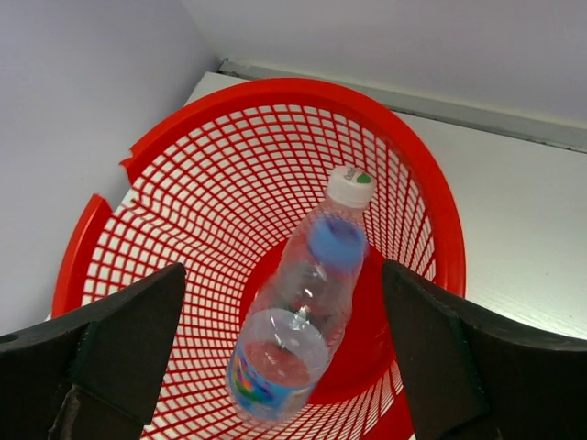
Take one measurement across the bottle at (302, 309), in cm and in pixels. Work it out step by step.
True size ≈ 17.6 cm
Edges: (247, 420), (369, 176)
Size in the image = √((369 - 247)² + (420 - 176)²) = 273 px
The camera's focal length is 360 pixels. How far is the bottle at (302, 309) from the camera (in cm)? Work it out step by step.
Depth = focal length · true size / size in the image = 360 · 17.6 / 273 = 23.2 cm
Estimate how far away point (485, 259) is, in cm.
35.7
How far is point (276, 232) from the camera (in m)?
0.388
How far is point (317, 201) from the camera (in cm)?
34.9
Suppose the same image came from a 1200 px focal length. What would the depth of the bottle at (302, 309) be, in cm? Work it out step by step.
Depth = focal length · true size / size in the image = 1200 · 17.6 / 273 = 77.4 cm
